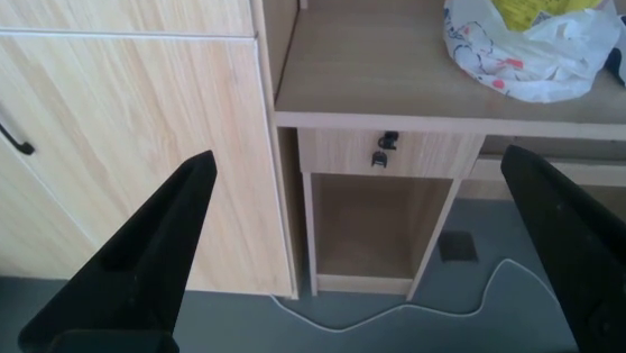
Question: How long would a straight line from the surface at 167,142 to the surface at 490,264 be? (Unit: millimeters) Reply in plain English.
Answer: Estimated: 977 millimeters.

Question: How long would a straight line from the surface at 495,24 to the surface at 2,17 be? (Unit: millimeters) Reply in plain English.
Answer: Estimated: 626 millimeters.

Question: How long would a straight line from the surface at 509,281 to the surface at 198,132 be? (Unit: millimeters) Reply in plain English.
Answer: Estimated: 982 millimeters.

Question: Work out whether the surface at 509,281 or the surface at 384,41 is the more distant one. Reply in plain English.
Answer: It's the surface at 509,281.

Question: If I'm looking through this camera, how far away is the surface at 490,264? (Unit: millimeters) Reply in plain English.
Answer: It's roughly 1089 millimeters from the lens.

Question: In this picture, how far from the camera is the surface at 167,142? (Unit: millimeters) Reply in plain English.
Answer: Maybe 571 millimeters.

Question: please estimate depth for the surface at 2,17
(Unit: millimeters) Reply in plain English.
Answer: 442 millimeters.

